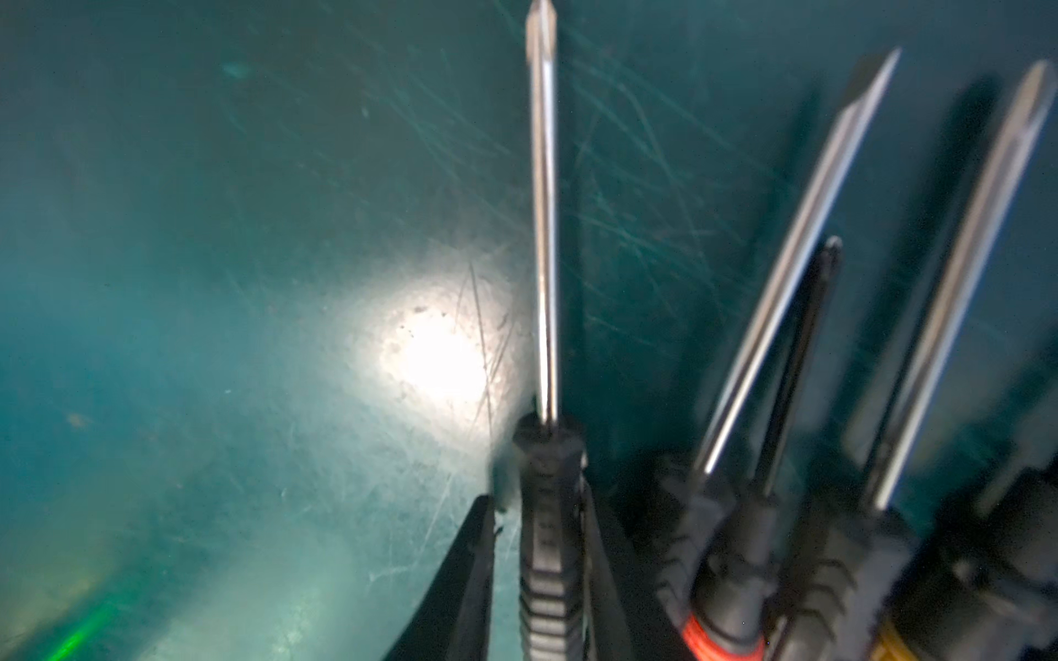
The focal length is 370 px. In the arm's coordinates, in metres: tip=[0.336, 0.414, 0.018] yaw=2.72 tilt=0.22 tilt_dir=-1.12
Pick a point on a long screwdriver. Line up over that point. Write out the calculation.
Long screwdriver: pixel (549, 618)
Where the gripper would land: (546, 535)
Offset right in the picture ≈ 0.002 m
Offset up in the picture ≈ -0.008 m
Picture right, in the arm's axes = (cos(yaw), sin(yaw)) = (cos(2.72), sin(2.72)) = (-0.912, 0.409)
Picture up, in the arm's axes = (-sin(yaw), cos(yaw)) = (-0.409, -0.912)
Move = offset right · picture right + offset up · picture up = 0.002 · (-0.912, 0.409) + (-0.008) · (-0.409, -0.912) = (0.001, 0.008) m
New position = tip + move = (0.336, 0.414) + (0.001, 0.008) = (0.337, 0.422) m
Length of the move = √(0.001² + 0.008²) = 0.008 m
Lined up to begin with (within 0.02 m)? 0.008 < 0.02, so yes
